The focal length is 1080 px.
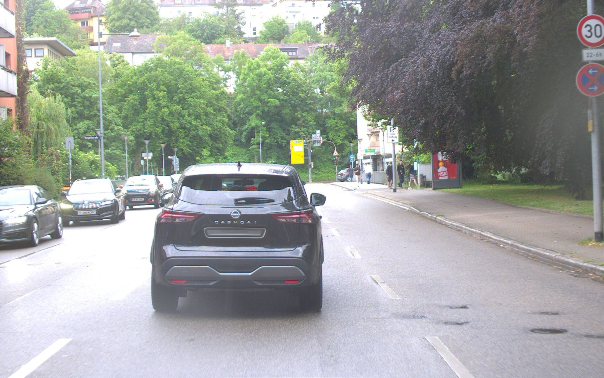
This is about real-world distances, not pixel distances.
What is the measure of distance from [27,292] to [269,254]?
16.4 feet

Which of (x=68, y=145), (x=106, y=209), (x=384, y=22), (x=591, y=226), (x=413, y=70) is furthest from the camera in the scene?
(x=68, y=145)

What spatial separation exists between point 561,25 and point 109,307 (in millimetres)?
16658

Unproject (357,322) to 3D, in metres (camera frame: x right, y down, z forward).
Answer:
(0.58, 1.38, 10.87)

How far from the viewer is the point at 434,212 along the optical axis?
34.7 m

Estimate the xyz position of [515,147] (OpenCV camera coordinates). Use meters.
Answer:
(9.82, -1.69, 49.22)

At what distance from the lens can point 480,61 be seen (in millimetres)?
31688

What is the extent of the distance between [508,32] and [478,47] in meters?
1.01

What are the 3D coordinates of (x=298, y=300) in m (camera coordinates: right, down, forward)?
(-0.02, 1.17, 10.97)

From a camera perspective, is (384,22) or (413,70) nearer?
(413,70)

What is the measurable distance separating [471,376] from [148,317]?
13.7 feet

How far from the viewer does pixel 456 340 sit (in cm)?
977

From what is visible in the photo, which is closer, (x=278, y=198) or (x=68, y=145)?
(x=278, y=198)

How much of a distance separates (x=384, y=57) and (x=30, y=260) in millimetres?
21720

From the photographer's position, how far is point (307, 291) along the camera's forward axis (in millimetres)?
10536

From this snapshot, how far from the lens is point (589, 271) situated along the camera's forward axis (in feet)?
54.4

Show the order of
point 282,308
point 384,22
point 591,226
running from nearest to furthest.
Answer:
point 282,308, point 591,226, point 384,22

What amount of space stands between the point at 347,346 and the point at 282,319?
1.60 m

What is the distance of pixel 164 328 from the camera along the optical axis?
1066cm

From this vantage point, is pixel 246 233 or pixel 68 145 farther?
pixel 68 145

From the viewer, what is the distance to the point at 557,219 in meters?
27.3

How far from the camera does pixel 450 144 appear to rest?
4865 cm

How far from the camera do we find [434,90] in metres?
35.3
